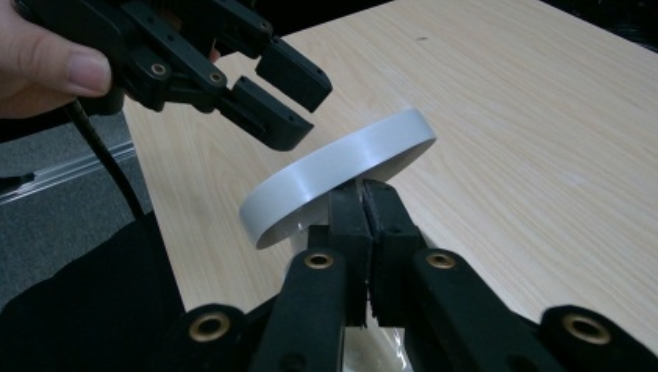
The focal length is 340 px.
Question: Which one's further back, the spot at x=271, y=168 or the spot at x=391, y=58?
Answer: The spot at x=391, y=58

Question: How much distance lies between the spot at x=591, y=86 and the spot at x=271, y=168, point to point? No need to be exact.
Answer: 0.37 m

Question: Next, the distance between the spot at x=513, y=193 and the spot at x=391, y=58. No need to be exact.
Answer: 0.23 m

